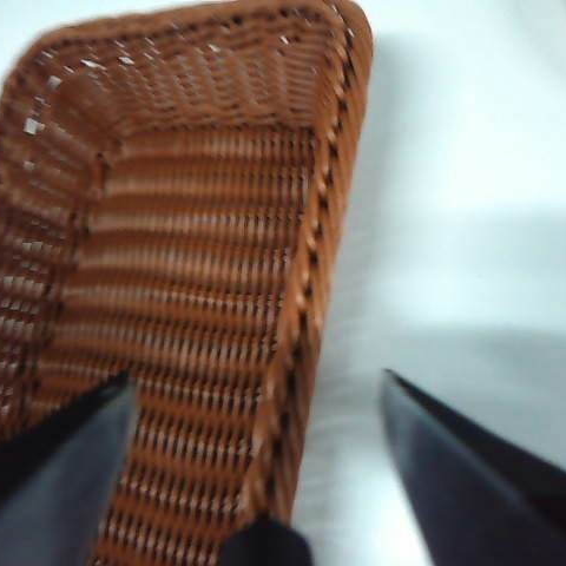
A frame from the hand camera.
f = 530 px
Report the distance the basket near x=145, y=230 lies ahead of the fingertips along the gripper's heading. Approx. 6.8 inches.
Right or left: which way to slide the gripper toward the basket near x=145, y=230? My answer: left.
